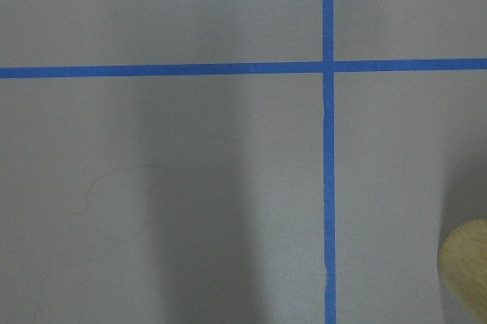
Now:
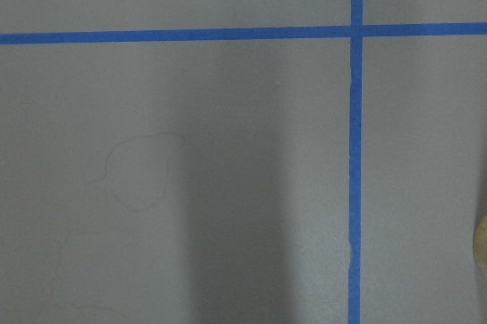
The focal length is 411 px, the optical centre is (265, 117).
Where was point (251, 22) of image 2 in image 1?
[228, 58]
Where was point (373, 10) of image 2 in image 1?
[343, 47]
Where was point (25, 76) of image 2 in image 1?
[3, 111]
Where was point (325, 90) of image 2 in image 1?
[300, 123]
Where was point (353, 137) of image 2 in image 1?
[326, 166]
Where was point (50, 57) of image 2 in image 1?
[28, 91]
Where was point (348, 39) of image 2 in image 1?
[321, 74]
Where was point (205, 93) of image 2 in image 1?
[185, 126]
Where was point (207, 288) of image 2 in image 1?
[190, 313]
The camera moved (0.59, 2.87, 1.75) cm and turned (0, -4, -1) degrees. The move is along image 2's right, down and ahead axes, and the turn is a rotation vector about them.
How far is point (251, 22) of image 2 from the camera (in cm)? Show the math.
Same point in image 1: (228, 58)
Lens distortion: small
Without the rotation = (228, 58) rotated by (0, 4, 1) degrees = (258, 58)
Shift in y = 58 − 22 = 36 px
Pixels from centre = 58 − 117 = -59 px
Depth = (focal length × move down − pixels from centre × move ahead) ÷ shift = (411 × 2.87 − (-59) × 1.75) ÷ 36 = (1179.57 − (-103.25)) ÷ 36 = 1282.82 ÷ 36 = 35.6 cm
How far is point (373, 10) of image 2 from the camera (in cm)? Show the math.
Same point in image 1: (343, 47)
Lens distortion: small
Without the rotation = (343, 47) rotated by (0, 4, 1) degrees = (374, 48)
Shift in y = 48 − 10 = 38 px
Pixels from centre = 48 − 117 = -69 px
Depth = (focal length × move down − pixels from centre × move ahead) ÷ shift = (411 × 2.87 − (-69) × 1.75) ÷ 38 = (1179.57 − (-120.75)) ÷ 38 = 1300.32 ÷ 38 = 34.2 cm
